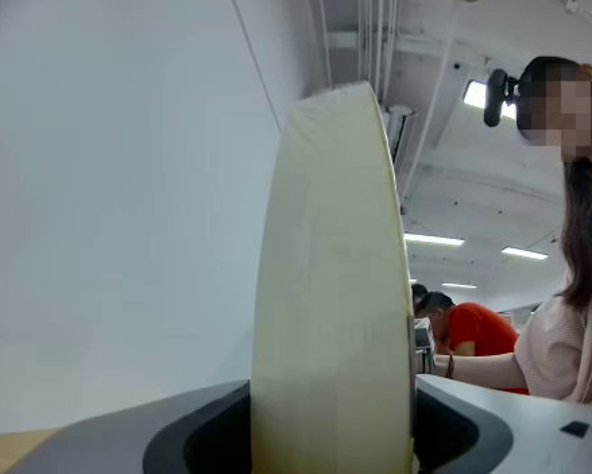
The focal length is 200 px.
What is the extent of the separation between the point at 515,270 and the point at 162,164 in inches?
254.53

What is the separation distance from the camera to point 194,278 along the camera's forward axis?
2.200 feet

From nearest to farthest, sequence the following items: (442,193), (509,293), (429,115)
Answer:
(429,115), (442,193), (509,293)

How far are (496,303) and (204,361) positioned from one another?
6211 millimetres

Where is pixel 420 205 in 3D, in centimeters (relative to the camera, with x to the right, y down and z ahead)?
(218.5, -63.7, 325.9)

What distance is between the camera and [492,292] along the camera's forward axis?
3.62 meters

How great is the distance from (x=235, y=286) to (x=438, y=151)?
2766mm

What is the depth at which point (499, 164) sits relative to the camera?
1854 mm

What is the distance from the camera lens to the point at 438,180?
2595mm

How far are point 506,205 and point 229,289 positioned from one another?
4184 millimetres

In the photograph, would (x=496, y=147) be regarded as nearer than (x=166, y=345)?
No

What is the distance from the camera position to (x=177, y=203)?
596mm

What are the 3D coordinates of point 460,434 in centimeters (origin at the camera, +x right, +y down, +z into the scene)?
(5.8, 7.1, 3.7)

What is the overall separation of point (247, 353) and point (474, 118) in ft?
9.63

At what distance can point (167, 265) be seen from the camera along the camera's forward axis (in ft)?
1.86

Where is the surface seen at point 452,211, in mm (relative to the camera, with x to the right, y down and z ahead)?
(2804, -590, 3082)

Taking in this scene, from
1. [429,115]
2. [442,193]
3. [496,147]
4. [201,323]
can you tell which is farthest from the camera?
[442,193]

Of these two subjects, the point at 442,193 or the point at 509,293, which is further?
the point at 509,293

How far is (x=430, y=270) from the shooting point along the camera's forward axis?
4.56 metres

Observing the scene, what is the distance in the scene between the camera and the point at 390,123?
1.63 m

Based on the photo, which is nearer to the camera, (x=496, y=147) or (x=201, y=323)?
(x=201, y=323)

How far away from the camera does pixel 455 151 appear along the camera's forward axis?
6.758 ft

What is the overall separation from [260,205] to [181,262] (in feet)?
1.82
